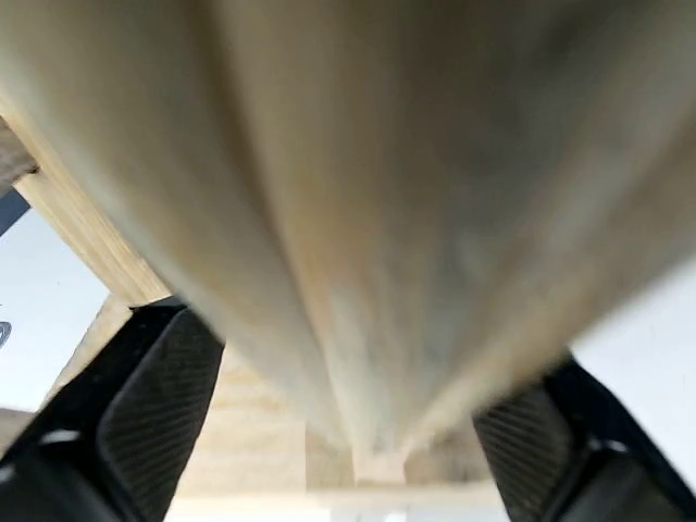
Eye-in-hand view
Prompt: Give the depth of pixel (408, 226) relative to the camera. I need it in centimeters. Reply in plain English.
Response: Pixel (408, 226) is at a depth of 7.8 centimeters.

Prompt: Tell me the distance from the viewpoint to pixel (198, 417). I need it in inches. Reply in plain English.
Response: The camera sees pixel (198, 417) at a depth of 2.9 inches.

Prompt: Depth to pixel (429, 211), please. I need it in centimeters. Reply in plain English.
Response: The depth of pixel (429, 211) is 7.7 centimeters.

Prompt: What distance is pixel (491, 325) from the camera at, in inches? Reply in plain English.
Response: The camera sees pixel (491, 325) at a depth of 2.8 inches.

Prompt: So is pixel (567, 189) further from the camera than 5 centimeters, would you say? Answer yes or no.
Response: Yes

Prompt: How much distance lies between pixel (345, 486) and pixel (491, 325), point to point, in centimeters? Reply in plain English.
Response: The 3D distance between pixel (345, 486) and pixel (491, 325) comes to 8.5 centimeters.

